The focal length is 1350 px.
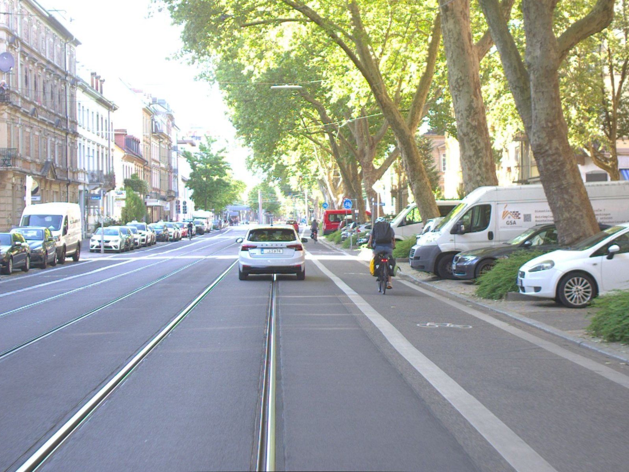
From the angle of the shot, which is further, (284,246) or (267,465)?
(284,246)

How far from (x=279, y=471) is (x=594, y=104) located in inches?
2255

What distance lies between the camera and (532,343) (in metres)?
17.3

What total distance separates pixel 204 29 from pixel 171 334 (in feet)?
95.7

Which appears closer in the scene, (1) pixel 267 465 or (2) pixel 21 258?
(1) pixel 267 465

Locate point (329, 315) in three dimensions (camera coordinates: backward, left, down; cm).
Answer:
(-2155, -24, 126)

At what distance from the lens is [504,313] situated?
77.2ft

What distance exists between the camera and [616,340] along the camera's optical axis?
16992 millimetres

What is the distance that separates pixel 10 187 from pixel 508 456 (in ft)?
225

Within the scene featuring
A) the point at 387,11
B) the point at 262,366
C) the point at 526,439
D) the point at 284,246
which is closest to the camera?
the point at 526,439

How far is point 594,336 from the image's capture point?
60.2 feet

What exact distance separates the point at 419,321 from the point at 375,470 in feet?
41.5

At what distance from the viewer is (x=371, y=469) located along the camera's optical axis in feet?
27.3

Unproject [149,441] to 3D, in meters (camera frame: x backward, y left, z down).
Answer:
(-9.26, 1.14, 1.40)

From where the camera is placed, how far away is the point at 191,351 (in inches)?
615

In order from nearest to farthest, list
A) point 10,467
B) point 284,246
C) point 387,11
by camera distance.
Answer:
1. point 10,467
2. point 284,246
3. point 387,11

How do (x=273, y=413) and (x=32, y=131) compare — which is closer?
(x=273, y=413)

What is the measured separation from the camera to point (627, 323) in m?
16.7

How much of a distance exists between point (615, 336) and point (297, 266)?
17107 millimetres

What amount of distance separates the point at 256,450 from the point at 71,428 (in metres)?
1.77

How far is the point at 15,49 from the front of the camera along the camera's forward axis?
75.1 m

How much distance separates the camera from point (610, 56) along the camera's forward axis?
64792 millimetres

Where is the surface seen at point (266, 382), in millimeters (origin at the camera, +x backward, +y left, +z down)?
(-12628, 447, 1366)
